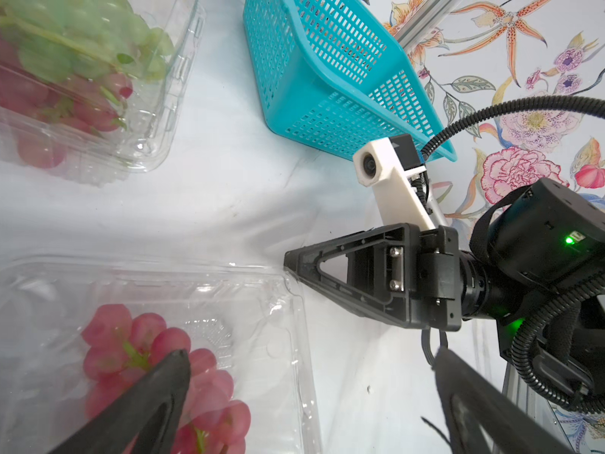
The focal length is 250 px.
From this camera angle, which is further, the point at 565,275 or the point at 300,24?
the point at 300,24

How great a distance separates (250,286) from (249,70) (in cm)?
25.4

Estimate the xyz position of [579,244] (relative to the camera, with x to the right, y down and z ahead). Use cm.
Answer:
(16.3, 0.9, 14.3)

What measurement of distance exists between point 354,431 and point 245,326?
0.13 m

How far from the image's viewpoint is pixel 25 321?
126mm

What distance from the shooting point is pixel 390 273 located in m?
0.17

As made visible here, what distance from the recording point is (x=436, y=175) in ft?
2.07

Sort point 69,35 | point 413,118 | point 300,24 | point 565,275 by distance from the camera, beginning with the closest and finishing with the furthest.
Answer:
point 69,35 < point 565,275 < point 300,24 < point 413,118

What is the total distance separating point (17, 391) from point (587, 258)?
0.982 feet

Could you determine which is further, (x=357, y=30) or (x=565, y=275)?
(x=357, y=30)

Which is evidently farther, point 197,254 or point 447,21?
point 447,21

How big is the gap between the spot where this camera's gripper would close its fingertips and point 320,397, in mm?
137

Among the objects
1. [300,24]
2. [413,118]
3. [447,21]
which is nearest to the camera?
[300,24]

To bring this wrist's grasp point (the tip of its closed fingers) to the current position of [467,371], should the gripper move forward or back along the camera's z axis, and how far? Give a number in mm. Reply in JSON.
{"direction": "back", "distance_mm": 18}

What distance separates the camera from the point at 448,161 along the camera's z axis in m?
0.61

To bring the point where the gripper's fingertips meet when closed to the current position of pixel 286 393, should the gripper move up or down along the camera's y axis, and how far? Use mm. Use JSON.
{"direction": "down", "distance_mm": 66}

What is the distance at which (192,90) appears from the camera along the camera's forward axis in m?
0.25

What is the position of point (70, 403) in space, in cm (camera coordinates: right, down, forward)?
(-10.8, 7.7, 12.5)

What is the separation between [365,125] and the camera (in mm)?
284

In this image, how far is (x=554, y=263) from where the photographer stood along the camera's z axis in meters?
0.15

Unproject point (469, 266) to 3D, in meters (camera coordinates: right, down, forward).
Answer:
(0.124, 0.027, 0.184)

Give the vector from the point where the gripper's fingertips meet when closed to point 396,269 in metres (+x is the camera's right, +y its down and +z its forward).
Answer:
(0.058, -0.022, 0.071)

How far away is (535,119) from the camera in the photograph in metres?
0.49

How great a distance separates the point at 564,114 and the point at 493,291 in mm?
519

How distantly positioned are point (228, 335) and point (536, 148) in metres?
0.66

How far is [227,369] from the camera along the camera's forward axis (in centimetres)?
17.3
